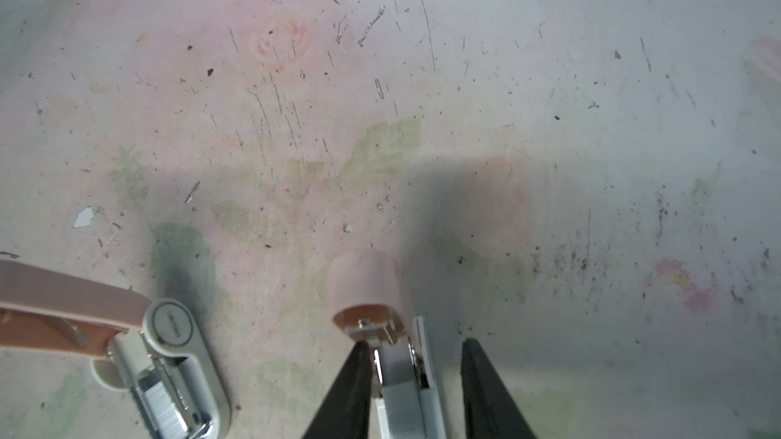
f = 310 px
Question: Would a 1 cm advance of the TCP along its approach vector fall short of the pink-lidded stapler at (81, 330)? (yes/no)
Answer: Yes.

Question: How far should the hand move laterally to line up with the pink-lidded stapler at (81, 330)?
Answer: Left 13.1 cm.

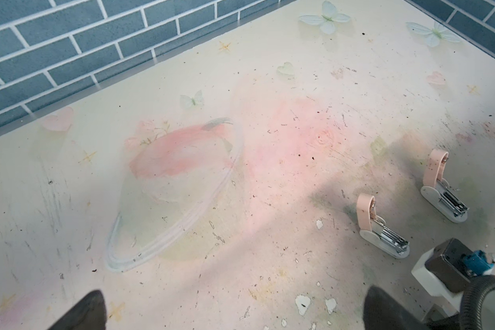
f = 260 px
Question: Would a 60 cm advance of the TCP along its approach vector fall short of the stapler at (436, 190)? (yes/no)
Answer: No.

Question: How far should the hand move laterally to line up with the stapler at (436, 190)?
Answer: Right 30.0 cm.

